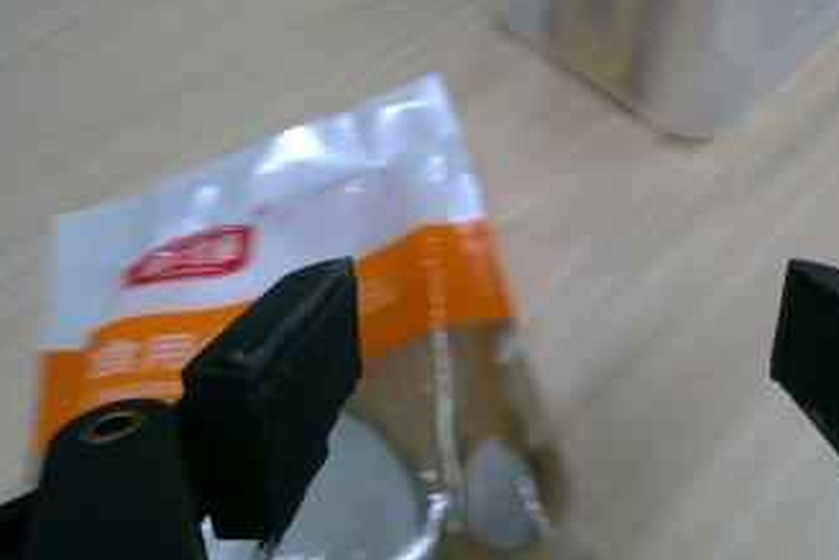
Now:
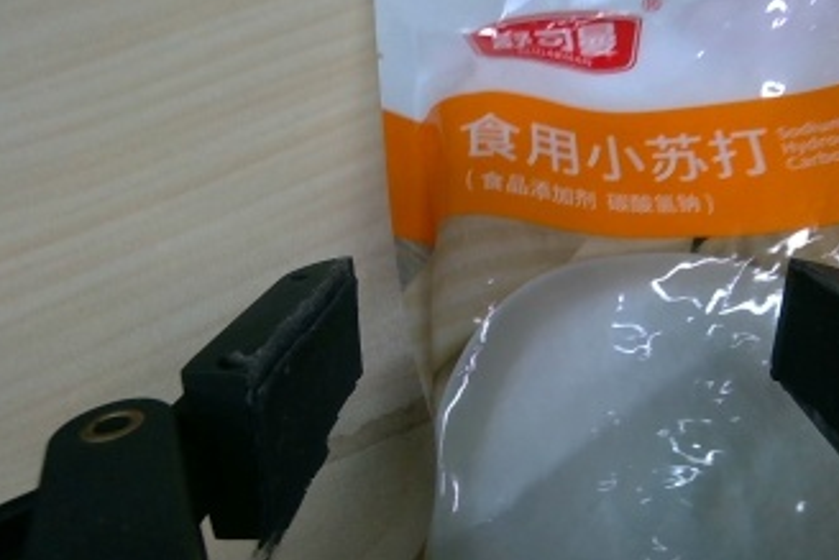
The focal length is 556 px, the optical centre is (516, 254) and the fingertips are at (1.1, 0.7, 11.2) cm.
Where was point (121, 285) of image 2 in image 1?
out of view
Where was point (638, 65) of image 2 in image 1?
[253, 261]
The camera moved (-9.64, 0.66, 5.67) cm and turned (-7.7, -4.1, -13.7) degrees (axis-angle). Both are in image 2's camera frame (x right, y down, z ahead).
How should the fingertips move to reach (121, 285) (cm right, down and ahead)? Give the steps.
In image 1: out of view, so can't triangulate
Estimated depth ≈ 12.6 cm
Right of the camera = (x - centre x) · depth / focal length = (121 - 516) · 12.6 / 556 = -9.0 cm
Down from the camera = (y - centre y) · depth / focal length = (285 - 254) · 12.6 / 556 = 0.7 cm
From the fingertips = (right, down, depth) - fingertips = (-9.0, 0.7, 12.6) - (1.1, 0.7, 11.2) = (-10.1, 0.0, 1.4) cm
Between the fingers? no
